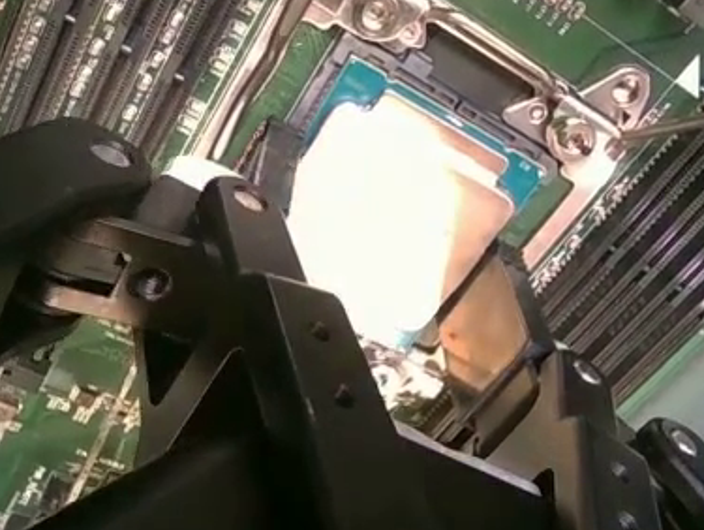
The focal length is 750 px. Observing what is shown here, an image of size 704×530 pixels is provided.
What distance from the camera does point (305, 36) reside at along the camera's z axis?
0.435 ft

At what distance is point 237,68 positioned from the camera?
0.135 m

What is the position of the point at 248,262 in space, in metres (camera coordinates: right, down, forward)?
(-0.014, 0.000, 0.098)

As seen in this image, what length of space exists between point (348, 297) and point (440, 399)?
4.6 cm

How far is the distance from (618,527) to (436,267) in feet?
0.245

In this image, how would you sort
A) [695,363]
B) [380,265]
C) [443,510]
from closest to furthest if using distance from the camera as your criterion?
[443,510] < [380,265] < [695,363]

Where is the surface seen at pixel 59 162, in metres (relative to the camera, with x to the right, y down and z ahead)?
(-0.037, -0.013, 0.095)

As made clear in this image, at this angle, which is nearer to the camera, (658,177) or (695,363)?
(658,177)

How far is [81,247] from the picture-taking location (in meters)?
0.095

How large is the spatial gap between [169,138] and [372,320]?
5.5 centimetres

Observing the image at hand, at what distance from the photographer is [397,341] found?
160 millimetres

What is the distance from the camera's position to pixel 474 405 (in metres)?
0.132

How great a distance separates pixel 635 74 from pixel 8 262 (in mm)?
114

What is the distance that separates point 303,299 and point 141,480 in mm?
30

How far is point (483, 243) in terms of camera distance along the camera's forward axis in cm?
15.0

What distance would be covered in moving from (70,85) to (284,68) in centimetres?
3.9

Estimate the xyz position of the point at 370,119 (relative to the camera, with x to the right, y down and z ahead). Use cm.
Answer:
(0.3, -2.7, 13.6)

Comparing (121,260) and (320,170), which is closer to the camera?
(121,260)

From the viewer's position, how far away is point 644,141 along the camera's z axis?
14.6 centimetres

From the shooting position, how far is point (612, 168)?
5.90 inches

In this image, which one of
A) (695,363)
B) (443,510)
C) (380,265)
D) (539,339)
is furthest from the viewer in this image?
(695,363)

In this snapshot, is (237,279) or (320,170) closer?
(237,279)

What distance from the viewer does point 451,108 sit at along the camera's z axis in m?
0.139
